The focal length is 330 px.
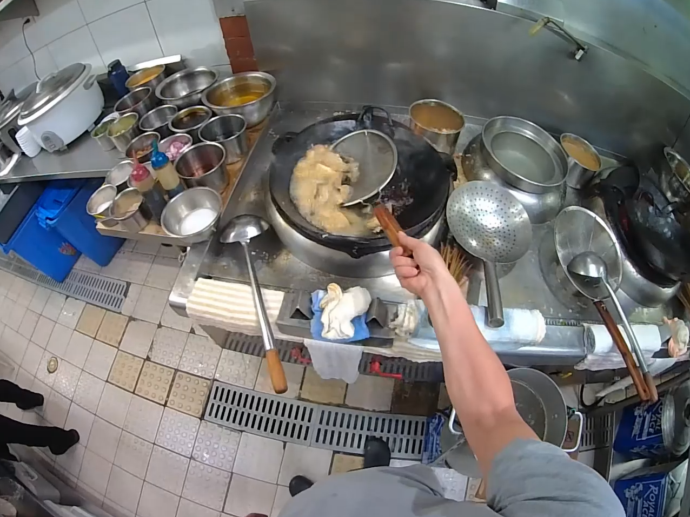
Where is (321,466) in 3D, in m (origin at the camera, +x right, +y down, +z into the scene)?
(-0.071, 0.871, 1.189)

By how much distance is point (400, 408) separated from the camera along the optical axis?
1.34 metres

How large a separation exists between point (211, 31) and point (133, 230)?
88.9 cm

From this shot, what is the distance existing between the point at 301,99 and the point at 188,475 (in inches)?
68.45

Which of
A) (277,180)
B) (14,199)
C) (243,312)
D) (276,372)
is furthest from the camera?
(14,199)

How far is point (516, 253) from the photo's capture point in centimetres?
82.3

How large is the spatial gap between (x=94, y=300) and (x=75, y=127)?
3.657ft

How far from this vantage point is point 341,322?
64.7 cm

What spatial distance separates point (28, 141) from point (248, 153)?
4.262ft

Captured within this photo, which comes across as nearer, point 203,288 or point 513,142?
point 203,288

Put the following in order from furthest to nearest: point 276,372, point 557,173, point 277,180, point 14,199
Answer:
point 14,199 → point 557,173 → point 277,180 → point 276,372

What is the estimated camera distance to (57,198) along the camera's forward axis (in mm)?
1297

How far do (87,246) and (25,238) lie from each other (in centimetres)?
87.7

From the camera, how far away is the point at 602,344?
615mm

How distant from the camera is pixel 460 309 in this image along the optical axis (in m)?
0.47

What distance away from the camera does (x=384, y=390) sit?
1372 mm

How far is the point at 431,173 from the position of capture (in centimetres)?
82.7

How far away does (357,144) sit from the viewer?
2.917 ft

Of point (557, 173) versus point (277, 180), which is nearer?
point (277, 180)

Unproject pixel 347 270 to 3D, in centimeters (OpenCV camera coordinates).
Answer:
(0.7, 3.0, 87.0)

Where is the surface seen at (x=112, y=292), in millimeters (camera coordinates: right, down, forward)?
(-1401, 221, 1650)

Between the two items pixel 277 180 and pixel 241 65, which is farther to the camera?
pixel 241 65

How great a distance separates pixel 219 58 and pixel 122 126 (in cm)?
50.9
